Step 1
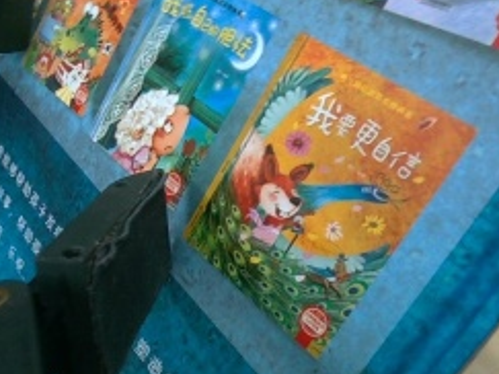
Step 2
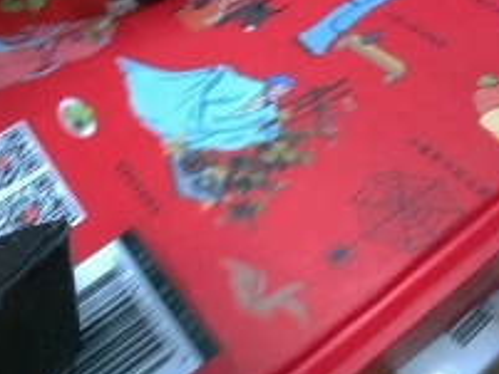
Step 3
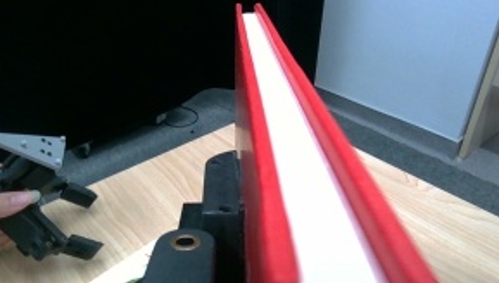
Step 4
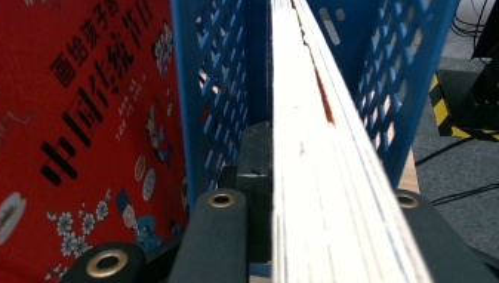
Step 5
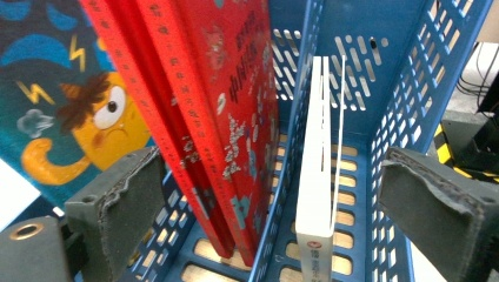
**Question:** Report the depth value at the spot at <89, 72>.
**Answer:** About 17.4 centimeters.

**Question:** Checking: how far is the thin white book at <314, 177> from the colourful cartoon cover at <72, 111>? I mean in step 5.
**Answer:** About 15.9 centimeters.

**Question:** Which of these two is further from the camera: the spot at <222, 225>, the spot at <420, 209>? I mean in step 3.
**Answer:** The spot at <420, 209>.

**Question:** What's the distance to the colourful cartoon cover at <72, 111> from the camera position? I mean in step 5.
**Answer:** About 16.8 centimeters.

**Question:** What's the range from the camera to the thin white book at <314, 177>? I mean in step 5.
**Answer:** About 13.2 centimeters.

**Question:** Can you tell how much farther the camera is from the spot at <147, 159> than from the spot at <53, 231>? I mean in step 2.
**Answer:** About 3.8 centimeters.

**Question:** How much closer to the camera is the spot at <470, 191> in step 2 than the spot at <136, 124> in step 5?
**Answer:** 11.5 centimeters.

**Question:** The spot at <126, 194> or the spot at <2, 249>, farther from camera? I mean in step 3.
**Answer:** The spot at <126, 194>.

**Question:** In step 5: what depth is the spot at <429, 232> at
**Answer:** About 7.2 centimeters.

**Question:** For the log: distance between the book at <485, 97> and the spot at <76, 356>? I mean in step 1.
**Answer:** About 8.0 centimeters.

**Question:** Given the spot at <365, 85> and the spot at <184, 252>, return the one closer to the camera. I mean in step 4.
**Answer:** The spot at <184, 252>.

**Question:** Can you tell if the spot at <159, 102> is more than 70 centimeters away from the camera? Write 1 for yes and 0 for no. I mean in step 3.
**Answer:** 1

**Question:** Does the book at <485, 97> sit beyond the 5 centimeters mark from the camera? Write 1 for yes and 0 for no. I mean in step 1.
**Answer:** 1

